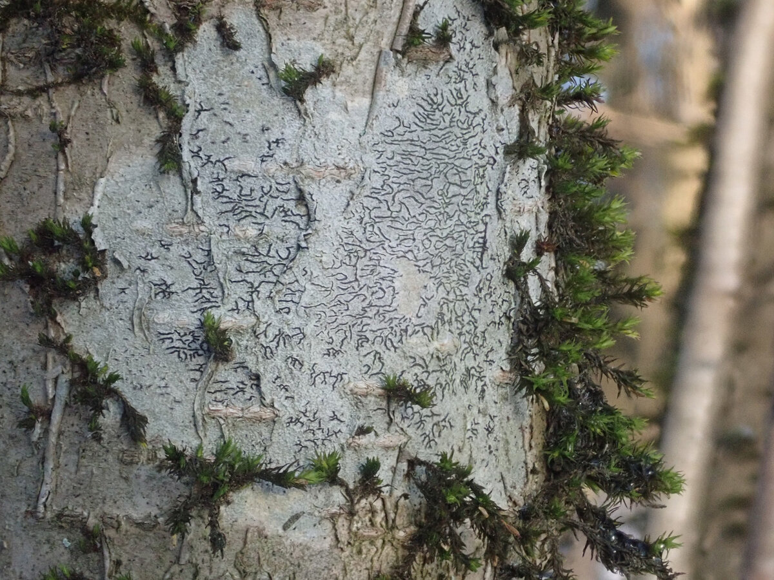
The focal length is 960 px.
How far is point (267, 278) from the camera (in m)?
0.166
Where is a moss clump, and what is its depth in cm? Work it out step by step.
Position in the image: (217, 484)
Endpoints: (168, 513), (289, 465)
Apparent size = sqrt((289 - 168)**2 + (513 - 465)**2) = 130 px
True size ~ 2.2 cm
Distance = focal length * true size / apparent size = 960 * 2.2 / 130 = 16.2 cm
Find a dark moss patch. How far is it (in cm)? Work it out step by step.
Position in the image: (97, 390)
Endpoints: (42, 333), (144, 444)
Apparent size = sqrt((144 - 42)**2 + (444 - 333)**2) = 151 px
True size ~ 2.6 cm
Distance = focal length * true size / apparent size = 960 * 2.6 / 151 = 16.5 cm
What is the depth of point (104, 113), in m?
0.167
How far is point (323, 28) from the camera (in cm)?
17.0
